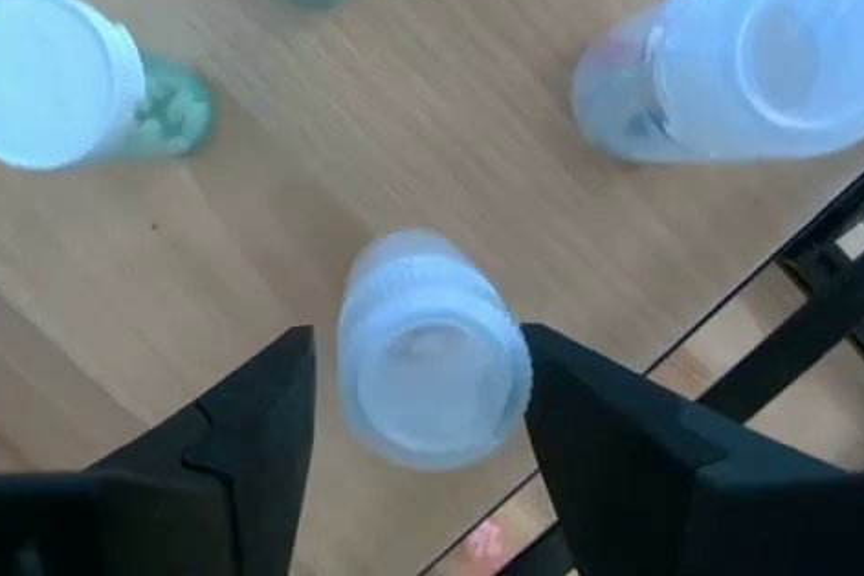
Operator: A pointer held at the bottle at column 764, row 68 should indicate the white cap at column 46, row 74. Which way in the image does it aim horizontally, right or left?
Robot: left
Operator: Suppose the camera were aimed squarely at the white cap at column 46, row 74. Which way, right or left, should it pan to center the bottle at column 764, row 68?
Robot: right
